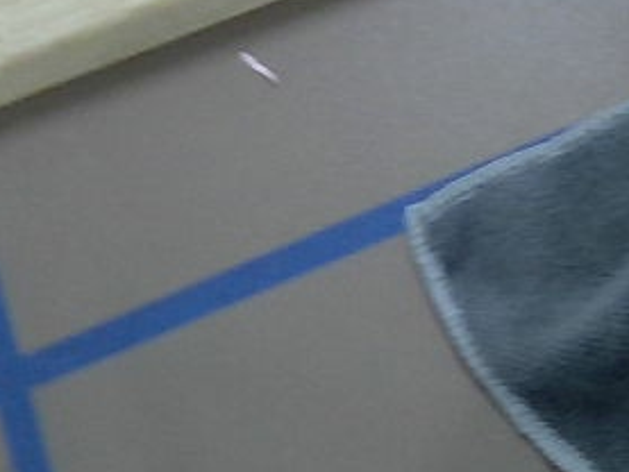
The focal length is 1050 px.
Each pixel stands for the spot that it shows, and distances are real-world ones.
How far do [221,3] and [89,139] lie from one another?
0.179ft

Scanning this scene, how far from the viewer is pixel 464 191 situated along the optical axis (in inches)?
11.02

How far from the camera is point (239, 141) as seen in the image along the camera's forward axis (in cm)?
30.2

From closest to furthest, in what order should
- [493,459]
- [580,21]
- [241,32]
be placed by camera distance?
[493,459]
[580,21]
[241,32]

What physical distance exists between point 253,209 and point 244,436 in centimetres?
6.3

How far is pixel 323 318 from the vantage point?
0.908ft

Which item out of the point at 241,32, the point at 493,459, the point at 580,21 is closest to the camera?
the point at 493,459

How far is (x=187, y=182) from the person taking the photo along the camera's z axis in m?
0.301

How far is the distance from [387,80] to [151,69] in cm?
7.1

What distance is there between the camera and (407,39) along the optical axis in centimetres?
30.2

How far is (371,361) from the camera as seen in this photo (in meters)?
0.269

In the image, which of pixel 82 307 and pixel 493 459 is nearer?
pixel 493 459

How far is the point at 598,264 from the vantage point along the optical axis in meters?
0.263

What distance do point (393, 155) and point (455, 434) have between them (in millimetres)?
80

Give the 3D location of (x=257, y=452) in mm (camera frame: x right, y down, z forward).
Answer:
(-14, 55, 267)

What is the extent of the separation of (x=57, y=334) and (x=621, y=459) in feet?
0.501

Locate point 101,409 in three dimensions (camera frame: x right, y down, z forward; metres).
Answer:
(-0.056, 0.046, 0.282)

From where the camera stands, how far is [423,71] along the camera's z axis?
29.7 centimetres

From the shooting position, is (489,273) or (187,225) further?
(187,225)

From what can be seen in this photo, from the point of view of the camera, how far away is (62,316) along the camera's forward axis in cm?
29.4

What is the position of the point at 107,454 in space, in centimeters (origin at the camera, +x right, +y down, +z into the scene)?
(-5.3, 5.7, 27.7)

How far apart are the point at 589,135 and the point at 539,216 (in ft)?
0.086

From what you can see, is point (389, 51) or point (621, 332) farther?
point (389, 51)
